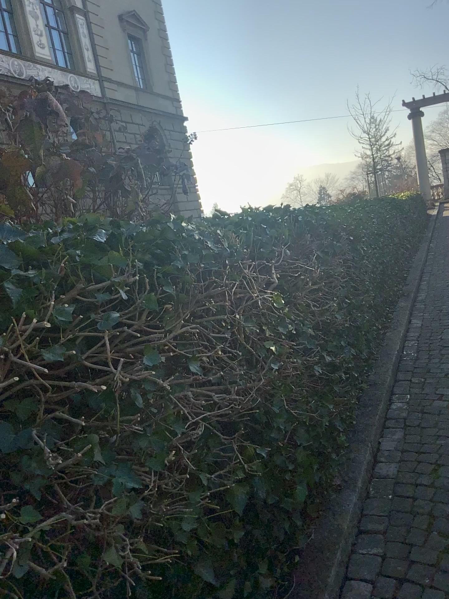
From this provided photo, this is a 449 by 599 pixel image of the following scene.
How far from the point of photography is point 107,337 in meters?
1.39

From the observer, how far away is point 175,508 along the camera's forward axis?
1.30 metres

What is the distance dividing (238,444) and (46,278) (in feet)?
2.89

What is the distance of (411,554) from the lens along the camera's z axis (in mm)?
2078

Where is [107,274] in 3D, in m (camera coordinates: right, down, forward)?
(-0.33, -0.06, 1.43)

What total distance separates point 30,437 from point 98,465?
0.63 ft

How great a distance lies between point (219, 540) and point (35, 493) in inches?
25.9

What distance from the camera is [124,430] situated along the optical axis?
126 cm

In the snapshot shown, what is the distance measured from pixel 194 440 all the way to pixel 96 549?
49 centimetres

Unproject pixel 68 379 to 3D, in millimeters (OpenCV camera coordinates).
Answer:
(-401, 222, 1278)

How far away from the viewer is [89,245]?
1.44 meters

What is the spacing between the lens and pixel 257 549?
167 cm

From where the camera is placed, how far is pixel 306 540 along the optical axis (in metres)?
2.10

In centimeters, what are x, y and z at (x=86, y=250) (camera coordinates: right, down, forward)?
(-39, -12, 142)

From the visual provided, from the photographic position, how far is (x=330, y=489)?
2.39 m

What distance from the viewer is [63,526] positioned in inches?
40.8
